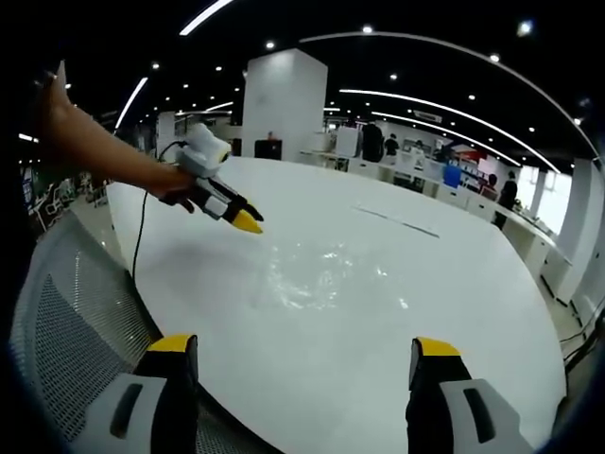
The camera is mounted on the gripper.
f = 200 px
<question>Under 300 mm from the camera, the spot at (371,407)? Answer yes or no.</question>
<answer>Yes.</answer>
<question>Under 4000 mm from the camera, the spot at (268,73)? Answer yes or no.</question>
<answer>Yes.</answer>
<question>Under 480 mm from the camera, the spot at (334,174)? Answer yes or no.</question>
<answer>No.</answer>
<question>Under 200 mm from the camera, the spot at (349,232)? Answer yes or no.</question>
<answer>No.</answer>
